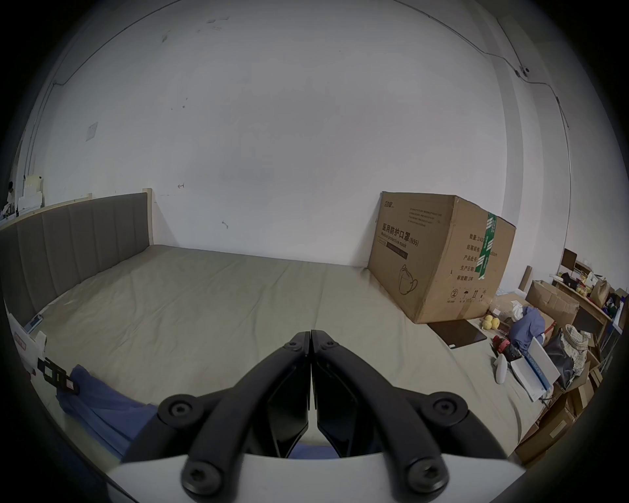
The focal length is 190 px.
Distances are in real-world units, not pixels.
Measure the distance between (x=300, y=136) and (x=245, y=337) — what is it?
0.992 meters

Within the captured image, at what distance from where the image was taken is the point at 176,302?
50.8cm

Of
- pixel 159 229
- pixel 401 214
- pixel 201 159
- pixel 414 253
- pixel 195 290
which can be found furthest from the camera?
pixel 159 229

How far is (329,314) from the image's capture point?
0.620 m

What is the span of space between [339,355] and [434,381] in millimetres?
506

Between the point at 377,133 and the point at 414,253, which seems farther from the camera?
the point at 377,133

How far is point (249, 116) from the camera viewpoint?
83.5 cm

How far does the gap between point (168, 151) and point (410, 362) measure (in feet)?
5.168

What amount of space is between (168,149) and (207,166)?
0.345m

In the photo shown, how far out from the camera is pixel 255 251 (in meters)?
1.082

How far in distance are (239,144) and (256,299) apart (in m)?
0.840

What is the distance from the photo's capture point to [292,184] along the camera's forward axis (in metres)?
0.988

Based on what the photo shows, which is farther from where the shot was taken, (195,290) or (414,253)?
(414,253)

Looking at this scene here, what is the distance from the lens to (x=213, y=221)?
1001 mm

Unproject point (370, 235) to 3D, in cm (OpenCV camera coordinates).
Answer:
(34.6, -10.0, 112.6)

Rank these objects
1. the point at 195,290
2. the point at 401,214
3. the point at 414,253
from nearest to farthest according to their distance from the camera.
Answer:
the point at 195,290 < the point at 414,253 < the point at 401,214

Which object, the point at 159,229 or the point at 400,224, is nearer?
the point at 400,224

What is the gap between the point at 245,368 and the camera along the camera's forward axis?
351mm

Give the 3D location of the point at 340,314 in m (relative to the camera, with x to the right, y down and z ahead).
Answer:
(0.092, 0.220, 0.626)

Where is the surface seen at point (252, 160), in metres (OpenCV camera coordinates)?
(-0.345, -0.510, 0.921)

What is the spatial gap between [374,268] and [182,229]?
1216mm

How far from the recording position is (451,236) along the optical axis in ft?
1.690

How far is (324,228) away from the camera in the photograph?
1.084 metres
